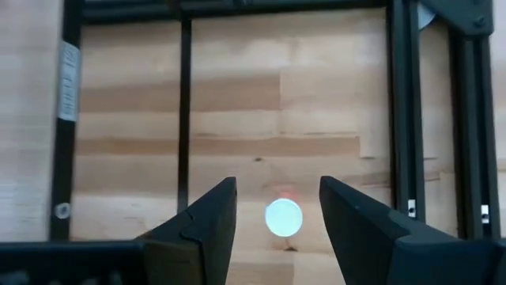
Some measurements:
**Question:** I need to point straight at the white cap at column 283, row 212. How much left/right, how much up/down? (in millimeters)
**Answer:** 7 mm to the right; 56 mm down.

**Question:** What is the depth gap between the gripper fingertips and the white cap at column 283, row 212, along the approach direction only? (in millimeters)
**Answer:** 60 mm.

